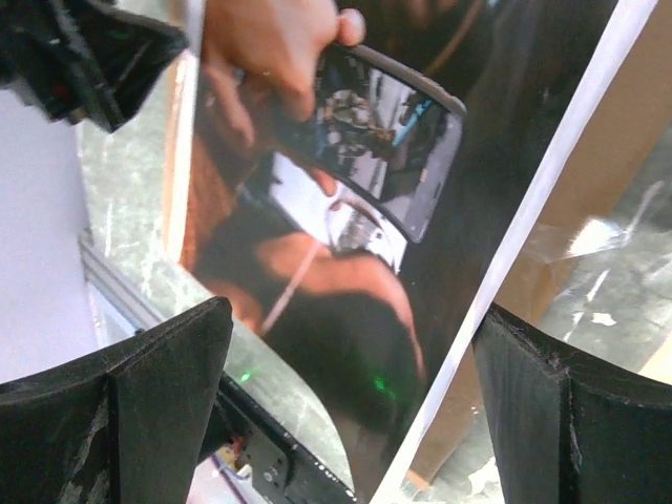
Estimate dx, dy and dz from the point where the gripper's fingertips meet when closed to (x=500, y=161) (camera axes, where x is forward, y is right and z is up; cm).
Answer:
(4.1, 6.5, 5.7)

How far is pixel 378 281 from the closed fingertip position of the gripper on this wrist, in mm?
116

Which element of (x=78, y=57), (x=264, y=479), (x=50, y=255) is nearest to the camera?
(x=78, y=57)

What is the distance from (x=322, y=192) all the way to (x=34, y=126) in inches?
14.99

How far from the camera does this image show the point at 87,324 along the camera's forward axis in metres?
0.67

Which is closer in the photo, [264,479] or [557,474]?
[557,474]

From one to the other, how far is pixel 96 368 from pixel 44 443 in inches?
0.96

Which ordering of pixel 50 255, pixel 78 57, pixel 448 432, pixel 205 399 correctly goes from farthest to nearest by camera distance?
pixel 50 255
pixel 448 432
pixel 78 57
pixel 205 399

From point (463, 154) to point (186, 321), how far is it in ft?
0.46

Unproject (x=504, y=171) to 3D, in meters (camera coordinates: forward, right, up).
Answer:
(0.190, 0.072, 0.034)

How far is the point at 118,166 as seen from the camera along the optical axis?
1.500ft

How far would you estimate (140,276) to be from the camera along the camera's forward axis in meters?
0.52

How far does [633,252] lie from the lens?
170 mm

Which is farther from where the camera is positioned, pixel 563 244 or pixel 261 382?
pixel 261 382

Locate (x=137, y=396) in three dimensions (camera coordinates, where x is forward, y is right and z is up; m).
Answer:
(0.092, -0.039, -0.028)

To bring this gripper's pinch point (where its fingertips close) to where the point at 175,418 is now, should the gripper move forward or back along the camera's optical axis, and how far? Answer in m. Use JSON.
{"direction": "back", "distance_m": 0.039}

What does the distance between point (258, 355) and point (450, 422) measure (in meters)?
0.19

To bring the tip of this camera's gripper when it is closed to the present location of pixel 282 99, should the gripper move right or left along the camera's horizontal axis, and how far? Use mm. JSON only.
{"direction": "left", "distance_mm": 36}

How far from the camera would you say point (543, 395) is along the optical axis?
0.281ft

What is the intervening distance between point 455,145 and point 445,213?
0.109ft

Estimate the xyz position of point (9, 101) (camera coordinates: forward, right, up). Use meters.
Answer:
(0.458, -0.313, 0.145)

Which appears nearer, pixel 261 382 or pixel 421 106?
pixel 421 106

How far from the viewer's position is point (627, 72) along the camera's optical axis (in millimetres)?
152

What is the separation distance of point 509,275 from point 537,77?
0.09 meters

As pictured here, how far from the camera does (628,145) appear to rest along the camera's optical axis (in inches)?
6.27

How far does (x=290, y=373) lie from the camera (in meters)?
0.37

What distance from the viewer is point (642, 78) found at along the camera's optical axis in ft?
0.49
